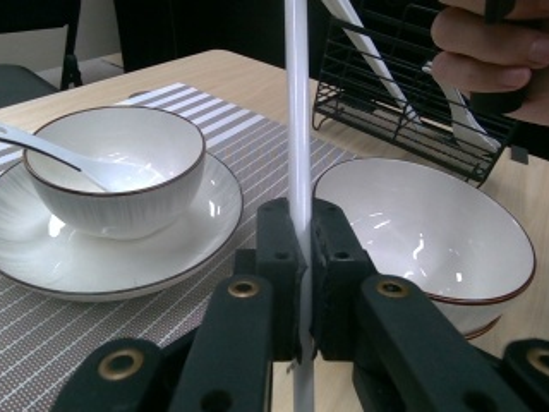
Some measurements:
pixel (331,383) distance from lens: 217 mm.
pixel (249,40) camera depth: 1348 mm.
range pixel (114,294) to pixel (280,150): 259 mm.
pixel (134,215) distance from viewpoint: 218 mm.
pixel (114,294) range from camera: 203 mm.
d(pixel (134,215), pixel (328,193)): 116 mm.
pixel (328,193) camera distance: 224 mm.
